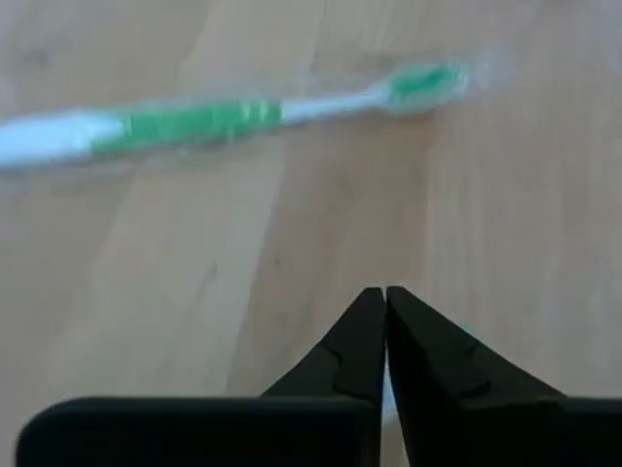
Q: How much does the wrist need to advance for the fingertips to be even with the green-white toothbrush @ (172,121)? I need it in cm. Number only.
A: 5.8
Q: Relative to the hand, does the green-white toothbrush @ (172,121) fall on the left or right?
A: left
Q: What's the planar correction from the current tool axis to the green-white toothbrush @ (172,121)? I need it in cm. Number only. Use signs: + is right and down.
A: [-6.8, -3.7]
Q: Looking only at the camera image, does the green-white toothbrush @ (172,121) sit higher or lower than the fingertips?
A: higher
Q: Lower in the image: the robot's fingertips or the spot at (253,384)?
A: the spot at (253,384)
